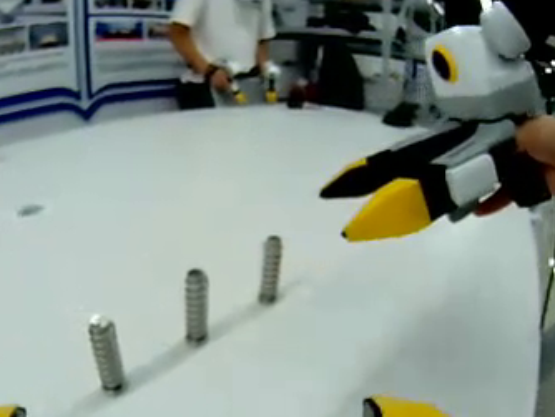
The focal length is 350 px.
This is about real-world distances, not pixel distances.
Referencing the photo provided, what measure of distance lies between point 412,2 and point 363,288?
3.589 meters

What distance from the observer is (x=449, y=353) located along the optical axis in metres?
0.251

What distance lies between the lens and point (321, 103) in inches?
100.92

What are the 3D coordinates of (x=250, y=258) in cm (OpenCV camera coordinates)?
(-2.7, 5.0, 35.2)

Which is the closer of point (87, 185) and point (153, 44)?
point (87, 185)

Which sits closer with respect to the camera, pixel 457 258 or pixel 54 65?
pixel 457 258

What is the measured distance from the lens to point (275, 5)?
2525mm

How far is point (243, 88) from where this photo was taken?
1.582 meters

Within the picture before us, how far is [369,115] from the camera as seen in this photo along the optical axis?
1.726 metres

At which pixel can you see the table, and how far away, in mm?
(221,185), 547 mm

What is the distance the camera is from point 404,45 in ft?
9.175

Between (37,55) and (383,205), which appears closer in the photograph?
(383,205)

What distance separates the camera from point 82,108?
6.576 feet

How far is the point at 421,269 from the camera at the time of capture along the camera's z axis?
367 millimetres

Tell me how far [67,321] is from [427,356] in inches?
11.38

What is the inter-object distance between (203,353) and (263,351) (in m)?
0.043

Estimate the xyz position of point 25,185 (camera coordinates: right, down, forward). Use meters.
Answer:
(-0.428, -0.051, 0.496)

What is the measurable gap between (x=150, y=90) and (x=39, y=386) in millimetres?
2563
